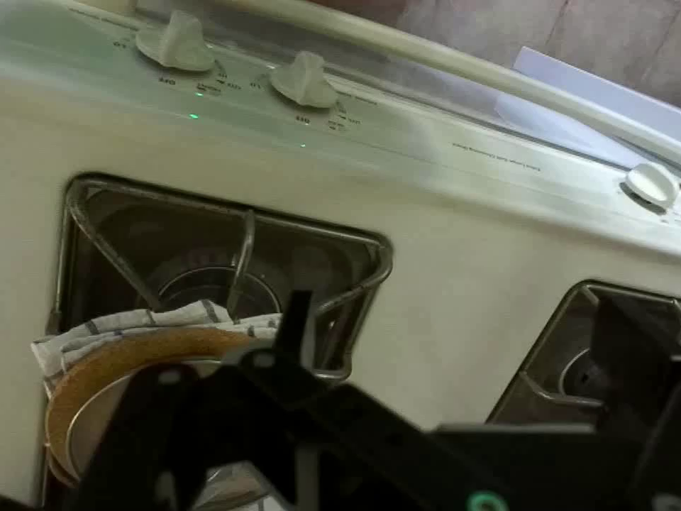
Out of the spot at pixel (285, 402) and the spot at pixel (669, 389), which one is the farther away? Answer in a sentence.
The farther one is the spot at pixel (669, 389).
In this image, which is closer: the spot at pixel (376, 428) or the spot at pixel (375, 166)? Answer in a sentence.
I'd say the spot at pixel (376, 428).
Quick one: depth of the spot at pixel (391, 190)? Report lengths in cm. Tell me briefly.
Around 34.5cm.
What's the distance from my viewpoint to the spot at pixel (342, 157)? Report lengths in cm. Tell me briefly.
33.4cm from the camera.
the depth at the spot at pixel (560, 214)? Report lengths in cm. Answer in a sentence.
That's 38.4cm.
